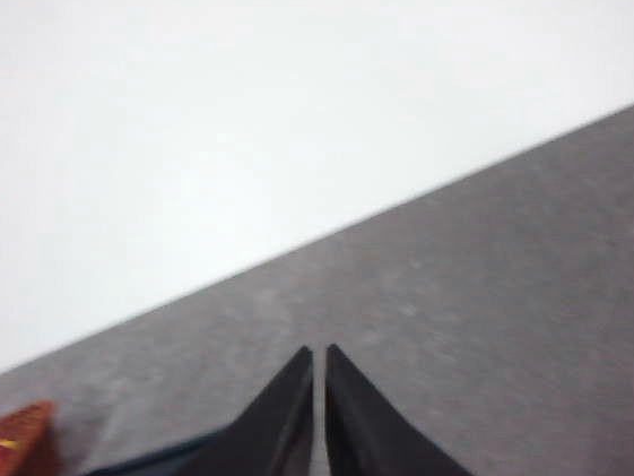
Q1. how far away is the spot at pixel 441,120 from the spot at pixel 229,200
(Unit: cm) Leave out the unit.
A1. 32.5

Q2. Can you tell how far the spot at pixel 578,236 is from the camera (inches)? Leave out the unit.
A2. 18.7

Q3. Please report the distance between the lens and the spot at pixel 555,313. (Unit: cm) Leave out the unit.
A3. 40.2

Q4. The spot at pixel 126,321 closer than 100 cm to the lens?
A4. yep

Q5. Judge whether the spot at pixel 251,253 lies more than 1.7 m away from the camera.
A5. nope

